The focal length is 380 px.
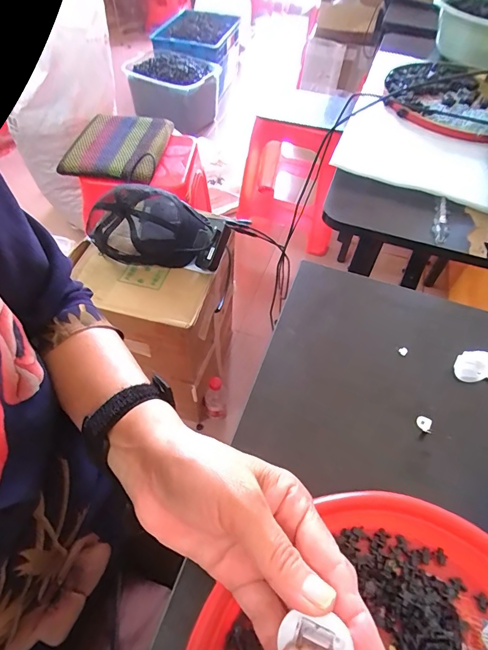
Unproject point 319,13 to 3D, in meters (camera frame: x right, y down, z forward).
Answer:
(0.288, -1.186, 1.440)

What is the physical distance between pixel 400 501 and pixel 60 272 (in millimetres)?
313

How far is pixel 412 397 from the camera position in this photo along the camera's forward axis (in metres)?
0.343

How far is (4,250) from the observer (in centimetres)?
25.1

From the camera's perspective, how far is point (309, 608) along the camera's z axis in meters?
0.164

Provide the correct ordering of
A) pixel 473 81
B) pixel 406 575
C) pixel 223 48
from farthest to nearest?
pixel 223 48 > pixel 473 81 > pixel 406 575

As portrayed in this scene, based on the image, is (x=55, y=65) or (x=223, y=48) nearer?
(x=55, y=65)

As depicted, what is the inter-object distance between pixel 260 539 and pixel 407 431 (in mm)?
200

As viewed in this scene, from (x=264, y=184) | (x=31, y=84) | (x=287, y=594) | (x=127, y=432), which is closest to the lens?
(x=287, y=594)

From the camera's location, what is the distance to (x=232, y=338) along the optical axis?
4.178ft

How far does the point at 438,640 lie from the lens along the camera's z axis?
231mm

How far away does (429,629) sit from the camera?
23.4 centimetres

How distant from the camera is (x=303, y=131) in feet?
3.712

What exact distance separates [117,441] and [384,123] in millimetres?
726

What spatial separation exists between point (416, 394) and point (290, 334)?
0.129m

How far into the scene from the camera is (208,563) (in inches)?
8.23

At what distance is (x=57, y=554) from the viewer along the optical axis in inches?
11.29

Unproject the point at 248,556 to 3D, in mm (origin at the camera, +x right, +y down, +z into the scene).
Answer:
(2, 125, 204)

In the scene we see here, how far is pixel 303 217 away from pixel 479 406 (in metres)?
1.162

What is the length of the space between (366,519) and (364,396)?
4.38 inches

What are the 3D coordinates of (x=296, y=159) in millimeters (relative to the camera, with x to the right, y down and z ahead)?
(204, -645, 1472)

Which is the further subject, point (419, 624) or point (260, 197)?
point (260, 197)

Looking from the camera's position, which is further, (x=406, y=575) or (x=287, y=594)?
(x=406, y=575)
